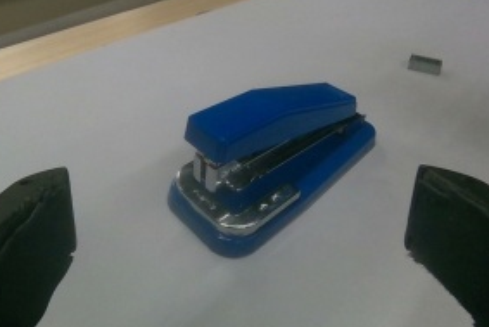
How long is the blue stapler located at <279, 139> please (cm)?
That's around 11.3 centimetres.

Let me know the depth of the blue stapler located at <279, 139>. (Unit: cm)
The camera is 17.7 centimetres from the blue stapler located at <279, 139>.

